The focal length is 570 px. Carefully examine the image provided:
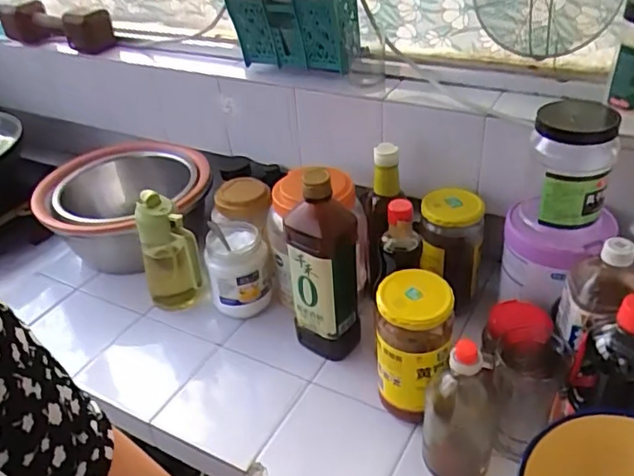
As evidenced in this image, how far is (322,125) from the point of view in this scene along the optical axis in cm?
90.9

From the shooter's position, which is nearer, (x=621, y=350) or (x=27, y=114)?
(x=621, y=350)

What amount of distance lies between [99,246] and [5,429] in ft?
2.33

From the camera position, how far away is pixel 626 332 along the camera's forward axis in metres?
0.54

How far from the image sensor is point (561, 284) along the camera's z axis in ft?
2.21

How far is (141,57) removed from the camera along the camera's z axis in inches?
44.05

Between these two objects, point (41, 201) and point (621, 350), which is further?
point (41, 201)

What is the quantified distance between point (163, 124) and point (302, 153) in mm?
307

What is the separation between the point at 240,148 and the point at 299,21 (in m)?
0.29

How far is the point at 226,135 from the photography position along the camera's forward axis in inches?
41.35

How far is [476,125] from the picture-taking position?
0.76 meters

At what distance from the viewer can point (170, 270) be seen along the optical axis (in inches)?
36.68

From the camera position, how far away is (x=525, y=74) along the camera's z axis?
774 millimetres

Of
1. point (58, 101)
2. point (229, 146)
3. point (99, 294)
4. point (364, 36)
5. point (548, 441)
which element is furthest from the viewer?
point (58, 101)

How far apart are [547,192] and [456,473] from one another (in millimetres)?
319

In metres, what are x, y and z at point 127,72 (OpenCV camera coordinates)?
(-0.367, -0.319, 1.107)

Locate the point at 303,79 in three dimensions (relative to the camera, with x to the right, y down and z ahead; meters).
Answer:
(-0.021, -0.248, 0.897)

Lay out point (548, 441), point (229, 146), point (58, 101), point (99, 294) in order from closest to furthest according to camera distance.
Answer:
point (548, 441) → point (99, 294) → point (229, 146) → point (58, 101)

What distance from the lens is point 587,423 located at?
529 millimetres

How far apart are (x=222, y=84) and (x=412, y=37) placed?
0.32m

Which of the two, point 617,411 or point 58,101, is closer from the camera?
point 617,411

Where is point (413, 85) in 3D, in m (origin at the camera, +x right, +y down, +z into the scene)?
(0.143, -0.224, 0.846)

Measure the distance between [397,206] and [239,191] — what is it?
0.33 m
